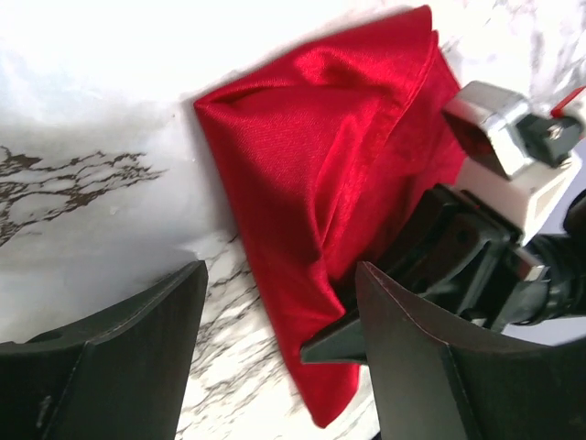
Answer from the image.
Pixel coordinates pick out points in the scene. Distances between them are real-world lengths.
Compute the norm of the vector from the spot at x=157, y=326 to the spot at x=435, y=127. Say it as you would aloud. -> One hundred ninety-five millimetres
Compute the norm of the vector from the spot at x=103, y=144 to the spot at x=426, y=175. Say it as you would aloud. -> One hundred ninety-three millimetres
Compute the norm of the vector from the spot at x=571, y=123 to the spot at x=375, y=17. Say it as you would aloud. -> Ninety-nine millimetres
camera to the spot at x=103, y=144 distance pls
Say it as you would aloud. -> One hundred ten millimetres
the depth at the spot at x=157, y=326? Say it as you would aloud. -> Ninety-seven millimetres
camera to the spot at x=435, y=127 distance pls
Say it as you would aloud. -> Two hundred twenty millimetres
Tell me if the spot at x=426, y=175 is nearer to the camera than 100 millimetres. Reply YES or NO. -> NO
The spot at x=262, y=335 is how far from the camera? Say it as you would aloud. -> Two hundred two millimetres
